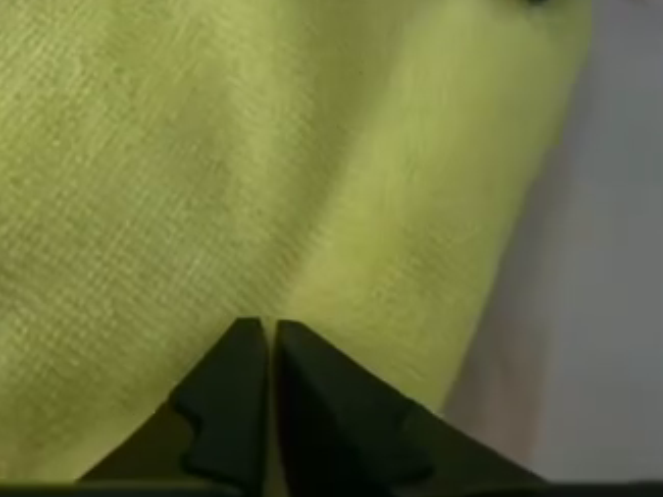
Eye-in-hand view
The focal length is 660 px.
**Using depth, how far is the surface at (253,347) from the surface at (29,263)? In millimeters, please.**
They're about 37 mm apart.

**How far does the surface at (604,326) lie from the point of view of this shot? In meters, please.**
It's 0.16 m away.

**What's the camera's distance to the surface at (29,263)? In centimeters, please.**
It's about 9 cm away.

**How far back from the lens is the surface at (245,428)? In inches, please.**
3 in, roughly.

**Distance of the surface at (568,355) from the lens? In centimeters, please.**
Roughly 15 cm.

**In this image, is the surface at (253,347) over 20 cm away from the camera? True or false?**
False.

